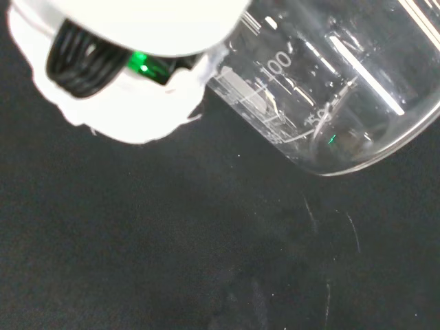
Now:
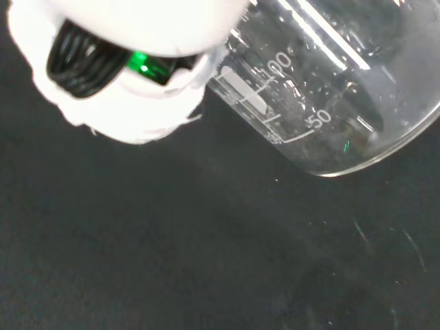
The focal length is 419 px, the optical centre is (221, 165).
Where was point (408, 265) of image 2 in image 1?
[346, 244]
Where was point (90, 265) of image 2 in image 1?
[40, 230]
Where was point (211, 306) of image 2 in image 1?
[164, 277]
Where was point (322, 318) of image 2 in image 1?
[266, 290]
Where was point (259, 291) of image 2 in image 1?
[211, 263]
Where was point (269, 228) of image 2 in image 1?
[226, 203]
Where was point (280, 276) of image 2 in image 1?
[232, 250]
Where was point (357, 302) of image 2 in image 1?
[298, 276]
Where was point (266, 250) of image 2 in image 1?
[222, 224]
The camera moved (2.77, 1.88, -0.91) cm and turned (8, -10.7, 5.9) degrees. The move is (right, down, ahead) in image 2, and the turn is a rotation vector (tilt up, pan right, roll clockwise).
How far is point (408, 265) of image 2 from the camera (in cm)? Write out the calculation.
In image 1: (346, 244)
Lens distortion: small
Without the rotation = (346, 244) rotated by (-8, 10.7, -5.9) degrees = (456, 297)
Disparity in x = 456 − 408 = 48 px
Pixels from centre = 456 − 221 = 235 px
Depth = (focal length × move right − pixels from centre × move ahead) ÷ disparity = (419 × 2.77 − 235 × (-0.91)) ÷ 48 = (1160.63 − (-213.85)) ÷ 48 = 1374.48 ÷ 48 = 28.6 cm
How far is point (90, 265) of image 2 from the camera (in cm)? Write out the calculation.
In image 1: (40, 230)
Lens distortion: small
Without the rotation = (40, 230) rotated by (-8, 10.7, -5.9) degrees = (133, 300)
Disparity in x = 133 − 90 = 43 px
Pixels from centre = 133 − 221 = -88 px
Depth = (focal length × move right − pixels from centre × move ahead) ÷ disparity = (419 × 2.77 − (-88) × (-0.91)) ÷ 43 = (1160.63 − 80.08) ÷ 43 = 1080.55 ÷ 43 = 25.1 cm
